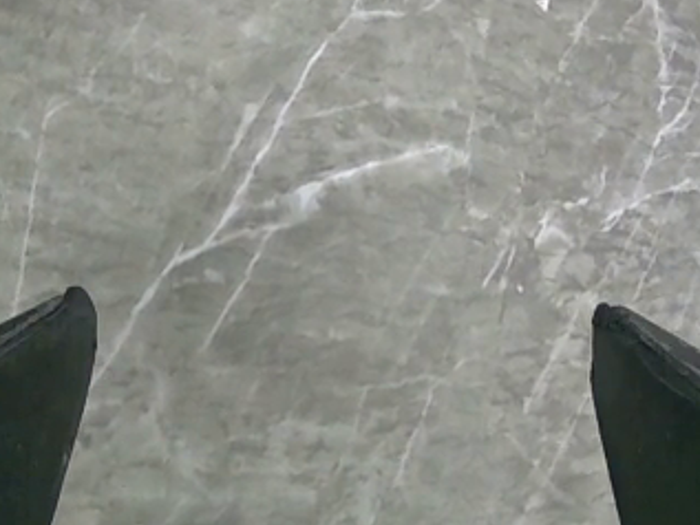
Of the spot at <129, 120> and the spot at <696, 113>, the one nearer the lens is the spot at <129, 120>.
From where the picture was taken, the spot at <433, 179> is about four hundred thirteen millimetres away.
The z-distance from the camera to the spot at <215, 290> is three hundred fifty-five millimetres.
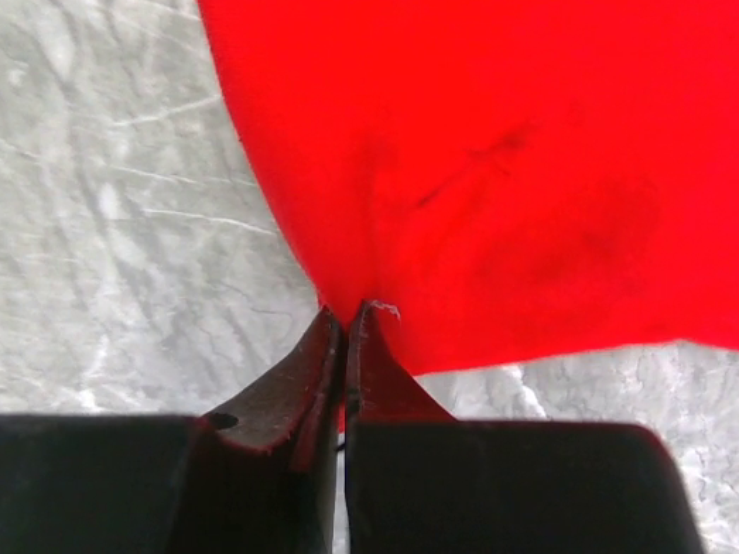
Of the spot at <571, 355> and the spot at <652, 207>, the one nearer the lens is the spot at <652, 207>.
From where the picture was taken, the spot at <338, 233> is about one hundred forty-six millimetres away.
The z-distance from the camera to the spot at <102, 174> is one hundred forty-two millimetres.
